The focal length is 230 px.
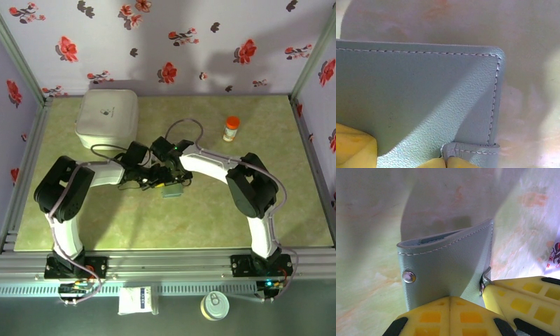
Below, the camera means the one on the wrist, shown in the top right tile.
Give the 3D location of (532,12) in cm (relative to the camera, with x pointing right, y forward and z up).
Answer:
(3.9, 10.5, 3.3)

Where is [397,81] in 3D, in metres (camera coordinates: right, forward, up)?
(-0.021, 0.093, 0.001)

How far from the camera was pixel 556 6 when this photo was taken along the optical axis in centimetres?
10.5

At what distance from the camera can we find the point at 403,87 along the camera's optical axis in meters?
0.094

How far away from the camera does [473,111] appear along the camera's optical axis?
0.323 ft

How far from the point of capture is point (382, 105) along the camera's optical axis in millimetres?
96

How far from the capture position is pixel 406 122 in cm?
9.7

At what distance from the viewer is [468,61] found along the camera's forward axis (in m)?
0.093

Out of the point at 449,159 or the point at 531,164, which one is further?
the point at 531,164

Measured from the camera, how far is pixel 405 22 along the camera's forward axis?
103 millimetres

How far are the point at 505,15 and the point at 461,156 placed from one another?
0.067 metres

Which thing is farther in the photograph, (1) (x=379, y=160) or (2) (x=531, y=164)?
(2) (x=531, y=164)

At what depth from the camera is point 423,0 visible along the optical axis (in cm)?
10.1

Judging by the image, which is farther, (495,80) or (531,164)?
(531,164)

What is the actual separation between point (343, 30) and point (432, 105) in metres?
0.053

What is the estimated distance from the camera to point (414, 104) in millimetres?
96

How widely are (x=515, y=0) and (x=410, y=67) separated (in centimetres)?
5.6

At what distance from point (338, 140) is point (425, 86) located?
38 mm

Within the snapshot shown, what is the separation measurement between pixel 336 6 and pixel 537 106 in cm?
10.7

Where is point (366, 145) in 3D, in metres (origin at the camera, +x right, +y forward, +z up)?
(-0.031, 0.088, -0.024)

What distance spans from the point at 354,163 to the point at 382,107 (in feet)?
0.091
